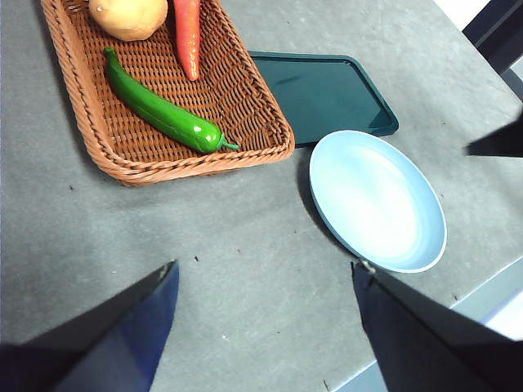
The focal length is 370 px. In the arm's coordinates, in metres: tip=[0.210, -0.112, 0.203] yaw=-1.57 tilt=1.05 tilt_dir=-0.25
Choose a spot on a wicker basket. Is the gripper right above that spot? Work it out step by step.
Wicker basket: pixel (90, 123)
Where the gripper would land: (167, 377)
Gap right in the image ≈ -0.096 m
Gap up in the image ≈ 0.159 m
Image right, in the arm's axes = (cos(yaw), sin(yaw)) = (cos(-1.57), sin(-1.57)) = (0.001, -1.000)
Image up, in the arm's axes = (-sin(yaw), cos(yaw)) = (1.000, 0.001)
Move = gap right × image right + gap up × image up = -0.096 × (0.001, -1.000) + 0.159 × (1.000, 0.001) = (0.159, 0.096) m
New position = tip + move = (0.210, -0.112) + (0.159, 0.096) = (0.369, -0.016) m
Length of the move = √(0.159² + 0.096²) = 0.186 m
Lined up (within 0.02 m)? 0.186 ≥ 0.02, so no
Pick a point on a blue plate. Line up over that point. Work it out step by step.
Blue plate: pixel (408, 246)
Where the gripper would land: (167, 377)
Gap right in the image ≈ 0.271 m
Gap up in the image ≈ 0.167 m
Image right, in the arm's axes = (cos(yaw), sin(yaw)) = (cos(-1.57), sin(-1.57)) = (0.001, -1.000)
Image up, in the arm's axes = (-sin(yaw), cos(yaw)) = (1.000, 0.001)
Move = gap right × image right + gap up × image up = 0.271 × (0.001, -1.000) + 0.167 × (1.000, 0.001) = (0.167, -0.271) m
New position = tip + move = (0.210, -0.112) + (0.167, -0.271) = (0.377, -0.383) m
Length of the move = √(0.167² + (-0.271)²) = 0.318 m
Lined up to begin with (within 0.02 m)? 0.318 ≥ 0.02, so no
